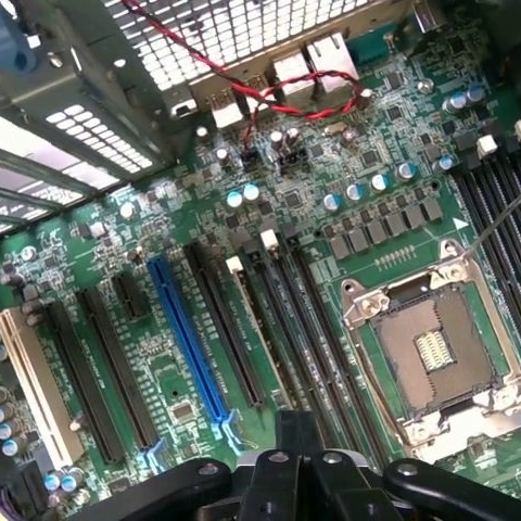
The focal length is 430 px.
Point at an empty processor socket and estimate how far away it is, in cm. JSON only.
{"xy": [435, 353], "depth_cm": 22.3}
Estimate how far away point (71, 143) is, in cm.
15.6
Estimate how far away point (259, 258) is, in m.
0.21
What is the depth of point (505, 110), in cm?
22.3
